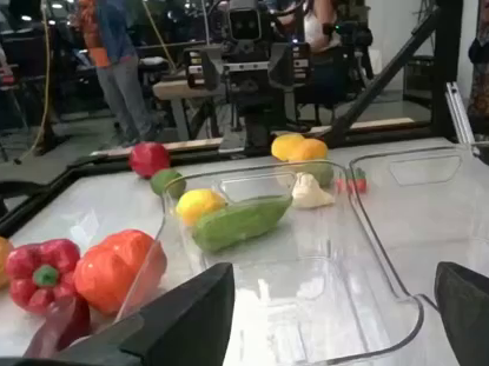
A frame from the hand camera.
Is it untrue that the green fruit seen at [244, 219] is not right of the red pepper seen at [40, 264]?
yes
Which is horizontally closer to the right edge of the image, the red pepper seen at [40, 264] or the green fruit seen at [244, 219]?
the green fruit
If you read the image row by row starting at the bottom edge, which of the red pepper seen at [40, 264] or the lemon seen at [199, 201] comes up first?
the red pepper
